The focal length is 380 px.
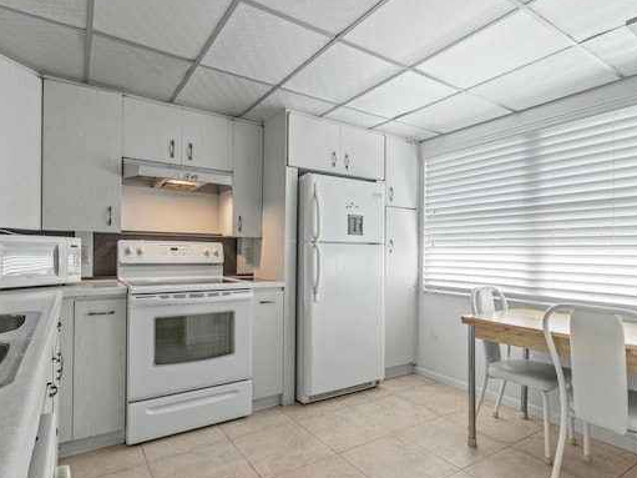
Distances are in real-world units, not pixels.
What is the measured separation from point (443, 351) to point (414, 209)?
141 centimetres

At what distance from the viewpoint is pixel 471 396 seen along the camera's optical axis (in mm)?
2542

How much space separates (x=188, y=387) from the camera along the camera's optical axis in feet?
8.51

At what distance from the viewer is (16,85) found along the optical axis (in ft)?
7.56

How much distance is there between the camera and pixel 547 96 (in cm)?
282

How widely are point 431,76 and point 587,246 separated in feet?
5.34

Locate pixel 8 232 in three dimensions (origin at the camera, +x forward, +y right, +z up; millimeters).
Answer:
(2475, -2012, 42)

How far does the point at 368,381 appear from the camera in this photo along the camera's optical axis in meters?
3.40

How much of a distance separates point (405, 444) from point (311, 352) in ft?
3.13

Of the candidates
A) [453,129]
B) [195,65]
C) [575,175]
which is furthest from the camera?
[453,129]

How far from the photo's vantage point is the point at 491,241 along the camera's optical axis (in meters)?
3.34

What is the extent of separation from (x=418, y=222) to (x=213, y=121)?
2213 mm

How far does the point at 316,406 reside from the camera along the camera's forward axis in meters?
3.09

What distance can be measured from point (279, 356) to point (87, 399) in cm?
133

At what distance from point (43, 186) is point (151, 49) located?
1.21 metres

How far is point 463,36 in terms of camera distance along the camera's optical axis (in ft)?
6.70

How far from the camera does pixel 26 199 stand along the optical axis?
2420mm

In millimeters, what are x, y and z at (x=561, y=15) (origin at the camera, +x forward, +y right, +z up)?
(1854, 1175, 1081)

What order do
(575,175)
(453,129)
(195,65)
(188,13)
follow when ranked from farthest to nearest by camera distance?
(453,129) → (575,175) → (195,65) → (188,13)

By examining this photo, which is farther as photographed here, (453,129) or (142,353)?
(453,129)

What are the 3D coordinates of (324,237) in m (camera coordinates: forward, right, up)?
(3.16, 0.05, 0.01)

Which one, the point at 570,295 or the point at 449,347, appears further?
the point at 449,347

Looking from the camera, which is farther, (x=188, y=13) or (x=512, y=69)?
(x=512, y=69)
